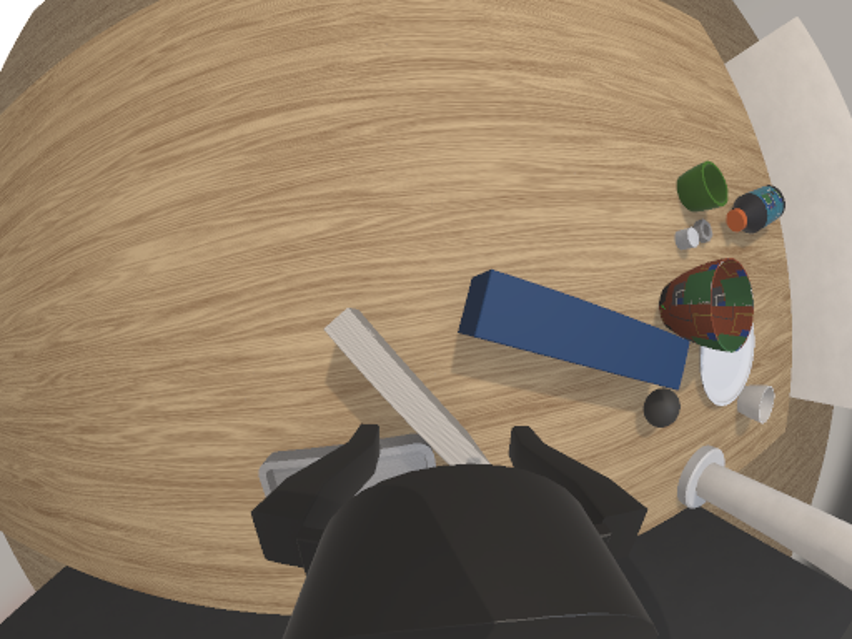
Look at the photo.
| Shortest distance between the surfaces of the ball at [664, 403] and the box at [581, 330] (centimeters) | 0.9 |
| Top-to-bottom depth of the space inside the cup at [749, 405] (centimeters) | 4.3 |
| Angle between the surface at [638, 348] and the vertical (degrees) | 90 |
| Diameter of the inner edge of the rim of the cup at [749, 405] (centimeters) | 5.1 |
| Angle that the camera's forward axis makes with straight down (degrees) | 7 |
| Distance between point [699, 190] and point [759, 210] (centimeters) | 13.4 |
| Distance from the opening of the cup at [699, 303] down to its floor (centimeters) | 8.0 |
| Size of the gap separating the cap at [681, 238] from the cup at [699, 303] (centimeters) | 3.3 |
